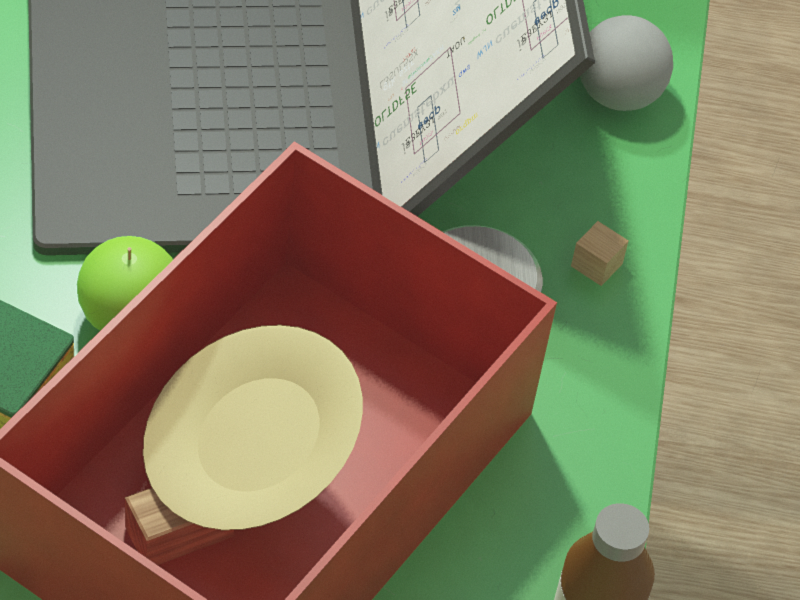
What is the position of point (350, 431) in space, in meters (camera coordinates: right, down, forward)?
(-0.029, 0.078, 1.536)

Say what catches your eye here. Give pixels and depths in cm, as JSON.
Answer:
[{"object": "plate", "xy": [253, 427], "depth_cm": 157.3}, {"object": "block", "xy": [599, 253], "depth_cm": 172.1}]

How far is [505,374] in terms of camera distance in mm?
1560

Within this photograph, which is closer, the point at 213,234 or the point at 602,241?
the point at 213,234

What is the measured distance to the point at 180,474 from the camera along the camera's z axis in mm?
1563

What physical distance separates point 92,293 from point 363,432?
0.633ft

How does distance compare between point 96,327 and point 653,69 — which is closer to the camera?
point 96,327

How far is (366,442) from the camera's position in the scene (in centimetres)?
164.1

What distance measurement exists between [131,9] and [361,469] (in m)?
0.409

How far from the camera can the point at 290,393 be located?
1578 millimetres

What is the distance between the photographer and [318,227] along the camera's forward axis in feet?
5.480

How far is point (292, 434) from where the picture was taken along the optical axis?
1.561 meters

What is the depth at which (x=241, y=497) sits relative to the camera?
154.4 cm

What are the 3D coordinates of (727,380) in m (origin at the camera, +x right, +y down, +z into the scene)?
(0.345, 0.085, 2.728)

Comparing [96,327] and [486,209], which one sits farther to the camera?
[486,209]

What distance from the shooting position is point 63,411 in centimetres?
153.6

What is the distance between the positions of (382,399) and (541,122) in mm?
270

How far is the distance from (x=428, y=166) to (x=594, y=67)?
0.162 m
